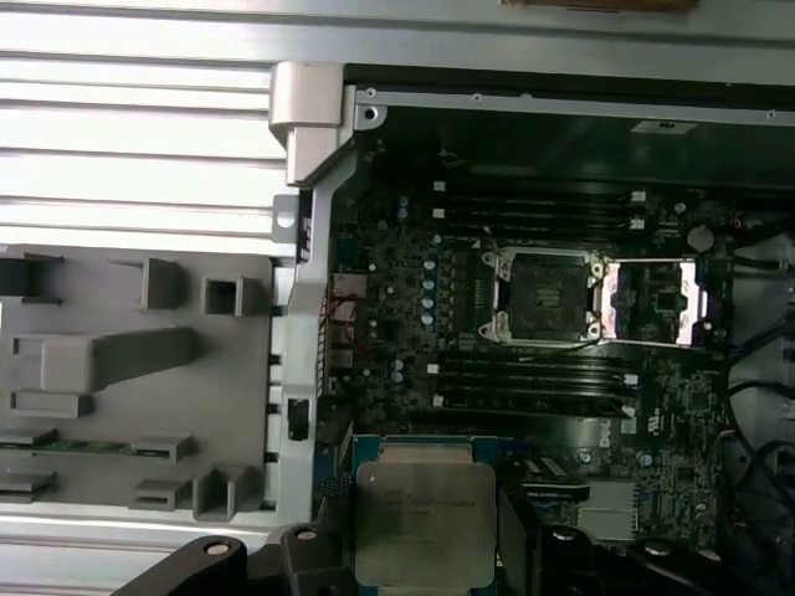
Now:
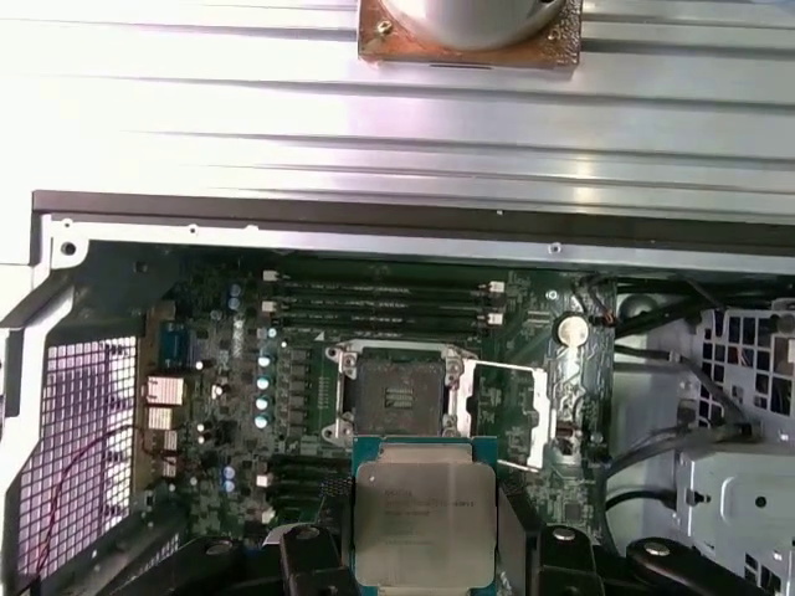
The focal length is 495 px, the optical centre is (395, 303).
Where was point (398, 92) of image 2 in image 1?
[536, 32]
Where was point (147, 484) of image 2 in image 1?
[329, 372]
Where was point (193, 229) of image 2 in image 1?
[476, 97]
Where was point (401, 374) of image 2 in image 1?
[550, 277]
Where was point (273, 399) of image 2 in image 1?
[435, 299]
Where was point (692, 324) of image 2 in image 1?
[793, 239]
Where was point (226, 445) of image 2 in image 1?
[391, 342]
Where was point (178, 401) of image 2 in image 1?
[362, 295]
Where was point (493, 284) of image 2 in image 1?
[635, 195]
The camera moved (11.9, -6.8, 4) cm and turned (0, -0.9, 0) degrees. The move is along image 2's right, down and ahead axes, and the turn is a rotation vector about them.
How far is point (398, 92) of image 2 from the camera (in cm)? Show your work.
Same point in image 1: (536, 32)
Lens distortion: small
With the camera's turn undone = (536, 32) rotated by (0, 0.9, 0) degrees = (544, 31)
Parallax in x = 544 - 398 = 146 px
Pixels from centre = 544 - 395 = 149 px
Depth = (focal length × move right - pixels from centre × move ahead) / parallax = (495 × 11.9 - 149 × 4) / 146 = (5890.5 - 596) / 146 = 5294.5 / 146 = 36.3 cm
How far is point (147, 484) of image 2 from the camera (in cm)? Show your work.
Same point in image 1: (329, 372)
Lens distortion: small
With the camera's turn undone = (329, 372) rotated by (0, 0.9, 0) degrees = (337, 372)
Parallax in x = 337 - 147 = 190 px
Pixels from centre = 337 - 395 = -58 px
Depth = (focal length × move right - pixels from centre × move ahead) / parallax = (495 × 11.9 - (-58) × 4) / 190 = (5890.5 - (-232)) / 190 = 6122.5 / 190 = 32.2 cm
